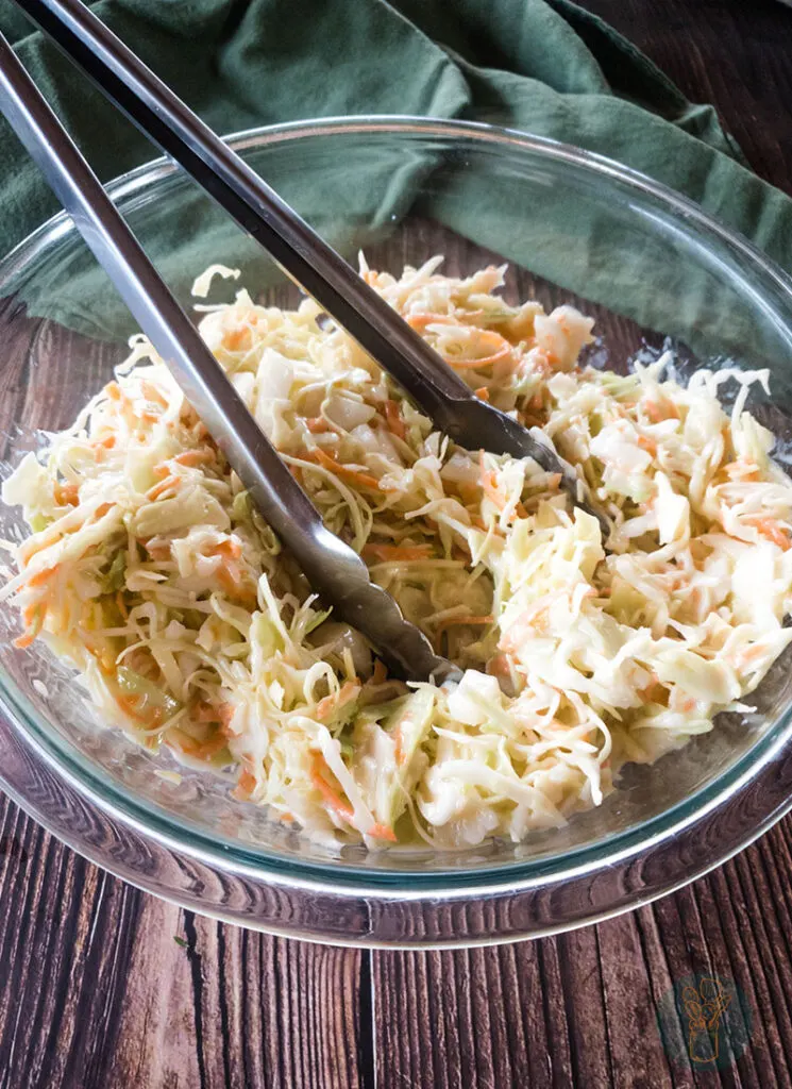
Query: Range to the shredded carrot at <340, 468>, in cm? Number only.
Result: 48.9
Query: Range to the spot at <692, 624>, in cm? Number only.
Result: 47.3
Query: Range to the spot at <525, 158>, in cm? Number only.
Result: 54.8
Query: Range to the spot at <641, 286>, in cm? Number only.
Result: 55.7
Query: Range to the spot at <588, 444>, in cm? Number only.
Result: 51.1
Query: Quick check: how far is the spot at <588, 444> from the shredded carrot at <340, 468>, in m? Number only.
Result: 0.090
